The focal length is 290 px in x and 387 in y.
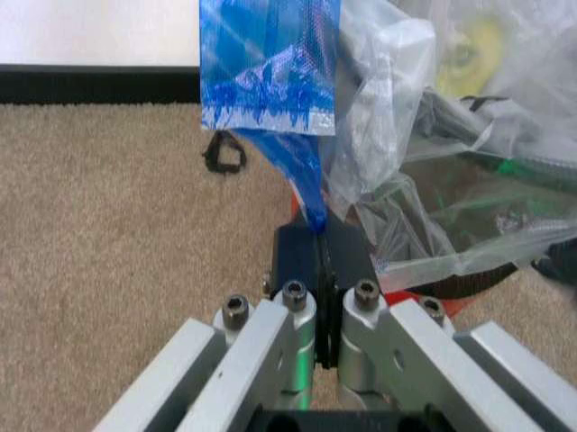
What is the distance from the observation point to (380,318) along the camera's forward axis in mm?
82

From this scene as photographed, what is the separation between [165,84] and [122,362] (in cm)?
30.8

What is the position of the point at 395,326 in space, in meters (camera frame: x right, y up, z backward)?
(0.028, -0.022, -0.076)

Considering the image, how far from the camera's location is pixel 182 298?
337mm

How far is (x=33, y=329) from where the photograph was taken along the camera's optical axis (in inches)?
12.02

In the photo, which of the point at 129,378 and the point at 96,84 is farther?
the point at 96,84

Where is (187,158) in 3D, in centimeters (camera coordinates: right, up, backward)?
(-14.5, 6.3, -43.0)

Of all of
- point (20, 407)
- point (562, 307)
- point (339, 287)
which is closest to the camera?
point (339, 287)

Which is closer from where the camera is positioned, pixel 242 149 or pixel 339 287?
pixel 339 287

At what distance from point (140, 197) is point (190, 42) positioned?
18.1 centimetres

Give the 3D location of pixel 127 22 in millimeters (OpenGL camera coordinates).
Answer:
(-215, 195, -391)

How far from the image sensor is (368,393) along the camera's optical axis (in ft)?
0.311

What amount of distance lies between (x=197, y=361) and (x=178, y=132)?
42.4cm

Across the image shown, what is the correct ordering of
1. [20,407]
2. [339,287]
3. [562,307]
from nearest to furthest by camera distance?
1. [339,287]
2. [20,407]
3. [562,307]

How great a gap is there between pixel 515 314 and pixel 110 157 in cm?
56.9

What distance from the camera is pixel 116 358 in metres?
0.301

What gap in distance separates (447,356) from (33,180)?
0.498 metres

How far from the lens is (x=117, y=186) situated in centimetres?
39.7

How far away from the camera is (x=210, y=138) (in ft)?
1.478

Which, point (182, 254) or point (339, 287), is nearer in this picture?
point (339, 287)

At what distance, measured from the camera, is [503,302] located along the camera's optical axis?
1.233 feet

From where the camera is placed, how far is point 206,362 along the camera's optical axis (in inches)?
2.90

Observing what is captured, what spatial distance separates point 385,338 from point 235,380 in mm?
42
